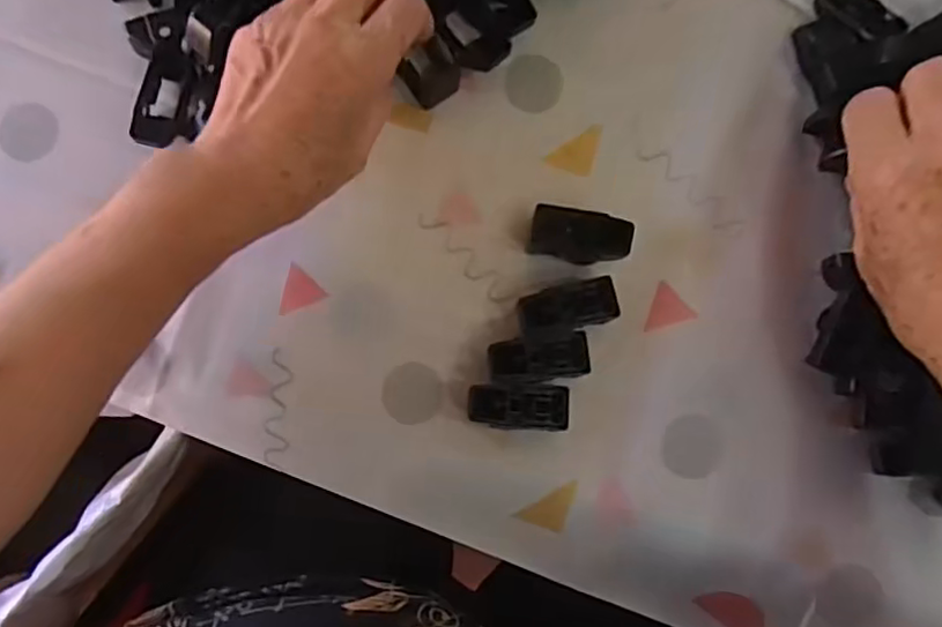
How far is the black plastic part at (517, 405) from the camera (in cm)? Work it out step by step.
Edges: (467, 404), (569, 408)
True span ≈ 5.2 cm
Span in the image = √((569 − 467)² + (408 − 404)²) = 102 px
Focal length ≈ 700 px
Distance from the camera = focal length × true span ÷ span in the image = 700 × 5.2 ÷ 102 = 35.7 cm
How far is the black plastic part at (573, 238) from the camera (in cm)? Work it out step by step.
Edges: (528, 227), (632, 246)
True span ≈ 5.4 cm
Span in the image = √((632 − 528)² + (246 − 227)²) = 106 px
Distance from the camera = focal length × true span ÷ span in the image = 700 × 5.4 ÷ 106 = 35.7 cm
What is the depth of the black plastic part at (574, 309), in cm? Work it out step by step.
Edges: (517, 316), (616, 296)
True span ≈ 5.2 cm
Span in the image = √((616 − 517)² + (316 − 296)²) = 101 px
Distance from the camera = focal length × true span ÷ span in the image = 700 × 5.2 ÷ 101 = 36.0 cm
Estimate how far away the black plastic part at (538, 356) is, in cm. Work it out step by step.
Edges: (488, 365), (589, 353)
True span ≈ 5.2 cm
Span in the image = √((589 − 488)² + (365 − 353)²) = 102 px
Distance from the camera = focal length × true span ÷ span in the image = 700 × 5.2 ÷ 102 = 35.7 cm
